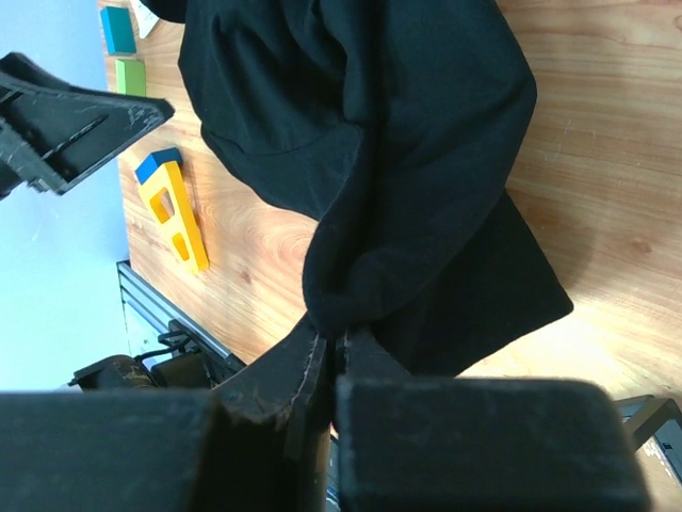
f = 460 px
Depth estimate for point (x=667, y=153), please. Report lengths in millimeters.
197 mm
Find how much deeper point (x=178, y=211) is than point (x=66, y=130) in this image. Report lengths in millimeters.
220 mm
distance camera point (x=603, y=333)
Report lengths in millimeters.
236 mm
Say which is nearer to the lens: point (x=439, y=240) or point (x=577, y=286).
point (x=439, y=240)
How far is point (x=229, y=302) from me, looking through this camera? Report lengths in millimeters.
535 mm
